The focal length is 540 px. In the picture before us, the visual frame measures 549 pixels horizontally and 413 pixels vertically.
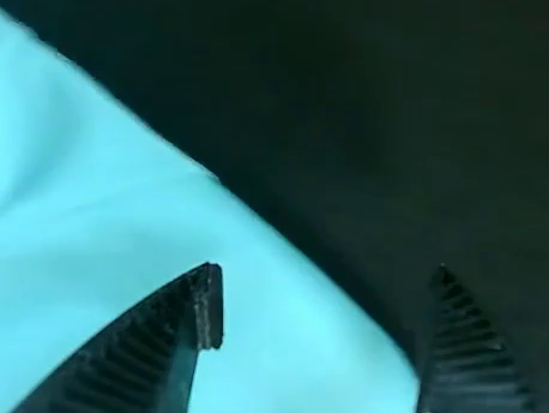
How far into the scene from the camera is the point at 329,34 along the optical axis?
172mm

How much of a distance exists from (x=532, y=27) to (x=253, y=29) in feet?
0.295

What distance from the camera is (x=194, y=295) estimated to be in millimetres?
119

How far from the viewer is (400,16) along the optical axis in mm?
173

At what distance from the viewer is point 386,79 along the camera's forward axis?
174 mm

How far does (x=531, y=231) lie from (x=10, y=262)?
6.75 inches

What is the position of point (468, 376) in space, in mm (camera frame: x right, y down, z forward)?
(33, 29, 93)

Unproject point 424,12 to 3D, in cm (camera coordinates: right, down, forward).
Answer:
(4.8, -6.2, 17.3)

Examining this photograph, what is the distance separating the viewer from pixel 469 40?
17.5 cm

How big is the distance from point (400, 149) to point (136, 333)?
10.8 centimetres

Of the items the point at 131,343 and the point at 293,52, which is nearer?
the point at 131,343

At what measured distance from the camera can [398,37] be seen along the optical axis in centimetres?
17.3

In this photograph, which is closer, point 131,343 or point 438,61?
point 131,343

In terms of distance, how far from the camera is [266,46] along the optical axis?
0.562 feet

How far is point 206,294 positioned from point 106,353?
2.8cm

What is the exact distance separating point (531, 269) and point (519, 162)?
3.5 centimetres

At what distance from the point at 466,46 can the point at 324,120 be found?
52 mm

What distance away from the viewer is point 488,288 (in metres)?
0.180

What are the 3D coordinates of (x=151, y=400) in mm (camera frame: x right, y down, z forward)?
(-20, 32, 89)

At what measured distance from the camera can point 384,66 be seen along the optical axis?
0.174m

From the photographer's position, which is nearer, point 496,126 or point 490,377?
point 490,377
